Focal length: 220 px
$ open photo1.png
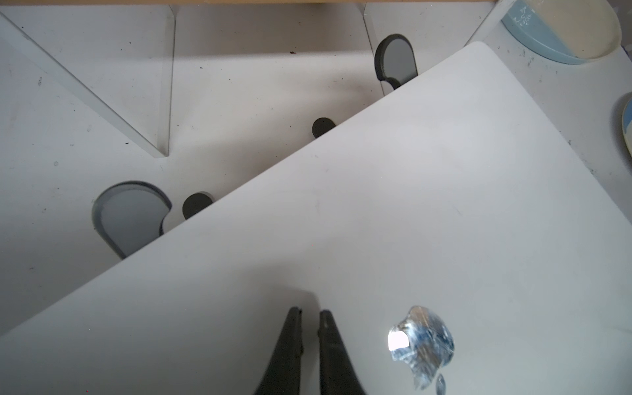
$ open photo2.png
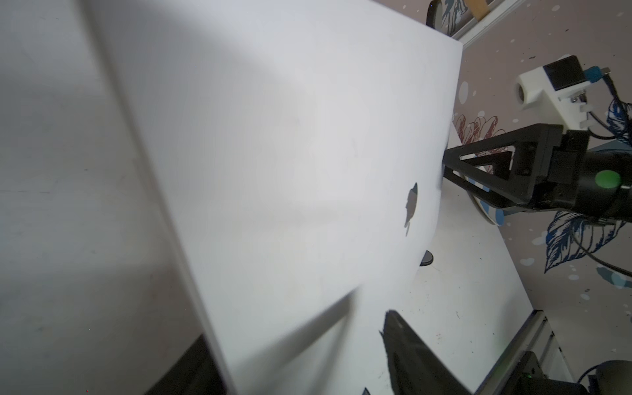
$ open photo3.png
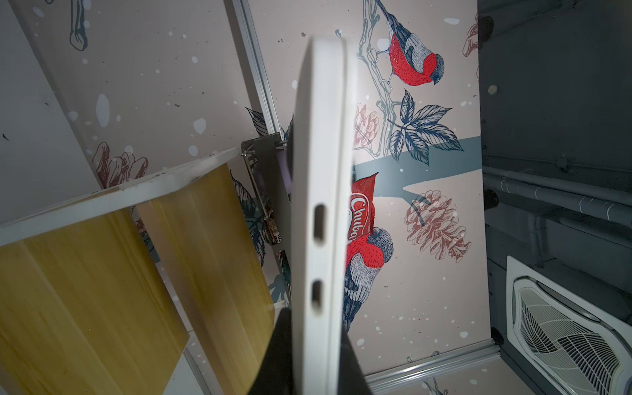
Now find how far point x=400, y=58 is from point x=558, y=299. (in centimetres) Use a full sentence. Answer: Point x=400, y=58 lies at a distance from point x=558, y=299 of about 220.8 centimetres.
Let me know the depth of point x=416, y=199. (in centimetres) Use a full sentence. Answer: The z-distance from the camera to point x=416, y=199 is 62.4 centimetres.
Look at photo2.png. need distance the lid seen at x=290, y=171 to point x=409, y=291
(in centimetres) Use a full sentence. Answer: A straight line from the lid seen at x=290, y=171 to point x=409, y=291 would be 25.4 centimetres long.
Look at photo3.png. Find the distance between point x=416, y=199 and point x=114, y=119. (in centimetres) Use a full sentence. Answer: The actual distance between point x=416, y=199 and point x=114, y=119 is close to 77.7 centimetres.
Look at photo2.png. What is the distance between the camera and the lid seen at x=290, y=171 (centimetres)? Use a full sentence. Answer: Seen from the camera, the lid seen at x=290, y=171 lies at a depth of 5.7 centimetres.
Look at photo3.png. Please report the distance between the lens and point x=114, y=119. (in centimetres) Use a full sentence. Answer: The camera sees point x=114, y=119 at a depth of 50.8 centimetres.
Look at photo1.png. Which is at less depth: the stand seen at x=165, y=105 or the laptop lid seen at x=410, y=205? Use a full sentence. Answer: Measured from the camera, the closer of the stand seen at x=165, y=105 and the laptop lid seen at x=410, y=205 is the laptop lid.
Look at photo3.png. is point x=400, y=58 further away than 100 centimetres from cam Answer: No
